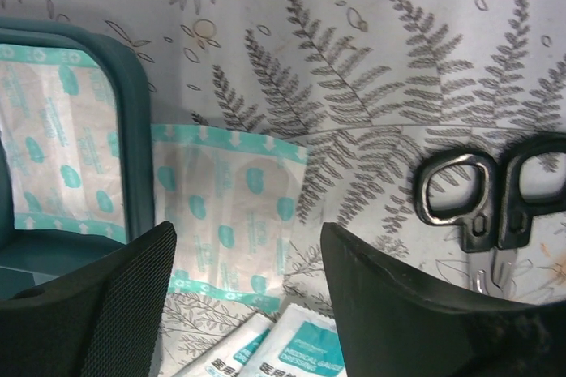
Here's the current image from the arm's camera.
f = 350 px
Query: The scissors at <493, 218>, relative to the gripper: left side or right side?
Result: Right
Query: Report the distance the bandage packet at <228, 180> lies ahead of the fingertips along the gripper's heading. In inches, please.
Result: 0.7 inches
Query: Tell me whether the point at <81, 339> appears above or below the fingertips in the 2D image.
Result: Below
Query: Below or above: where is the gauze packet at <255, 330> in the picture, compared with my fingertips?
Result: Below
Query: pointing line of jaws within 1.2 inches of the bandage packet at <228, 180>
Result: Yes
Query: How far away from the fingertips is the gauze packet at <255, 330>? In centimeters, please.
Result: 7.3 centimeters
